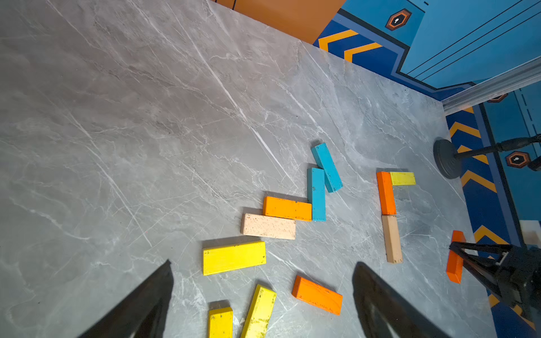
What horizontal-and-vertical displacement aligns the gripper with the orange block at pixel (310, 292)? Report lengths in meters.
0.072 m to the right, 0.209 m down
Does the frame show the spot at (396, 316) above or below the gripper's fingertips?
below
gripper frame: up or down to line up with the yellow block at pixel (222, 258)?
down
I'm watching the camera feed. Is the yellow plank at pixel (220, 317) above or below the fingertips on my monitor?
below
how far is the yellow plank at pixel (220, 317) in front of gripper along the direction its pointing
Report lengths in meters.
0.070 m
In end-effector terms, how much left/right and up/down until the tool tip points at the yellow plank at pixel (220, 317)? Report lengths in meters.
0.055 m to the left, 0.178 m down
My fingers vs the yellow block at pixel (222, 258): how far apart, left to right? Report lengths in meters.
0.056 m to the left
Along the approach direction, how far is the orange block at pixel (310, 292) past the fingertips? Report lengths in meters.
0.117 m
